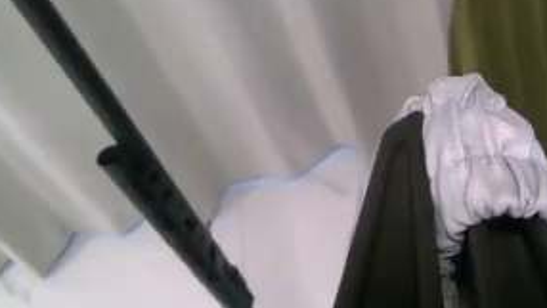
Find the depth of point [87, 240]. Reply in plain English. The camera is 5.0 ft from point [87, 240].
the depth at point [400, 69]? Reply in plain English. The depth is 4.2 ft.
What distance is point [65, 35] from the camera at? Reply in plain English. 1.5 ft.
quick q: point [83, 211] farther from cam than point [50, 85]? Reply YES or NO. YES.
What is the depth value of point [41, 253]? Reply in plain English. Point [41, 253] sits about 4.9 ft away.
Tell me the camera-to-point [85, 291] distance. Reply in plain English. Roughly 4.7 ft.
